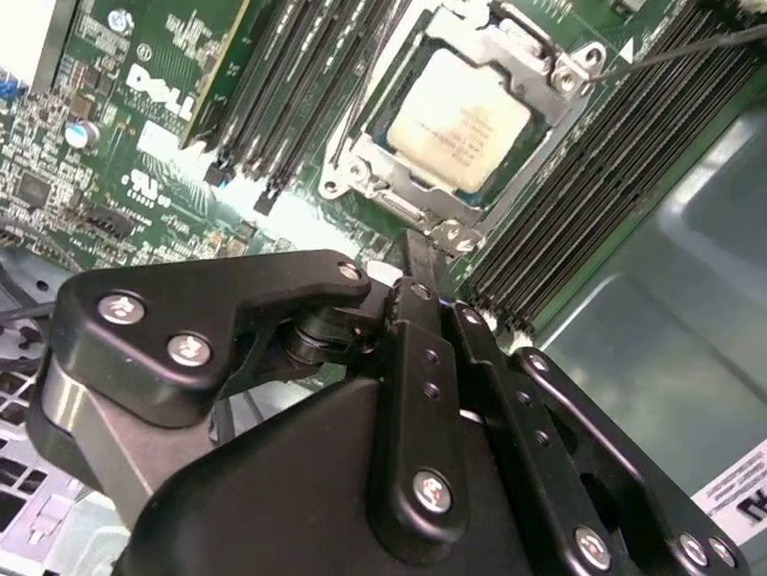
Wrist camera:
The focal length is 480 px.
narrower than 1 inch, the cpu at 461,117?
no
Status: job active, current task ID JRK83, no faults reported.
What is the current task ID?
The current task ID is JRK83.
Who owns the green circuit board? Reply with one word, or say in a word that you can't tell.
Unknown
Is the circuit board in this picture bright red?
No, the circuit board is green.
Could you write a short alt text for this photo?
A black robotic gripper reaches toward a green Dell circuit board with a processor in its socket.
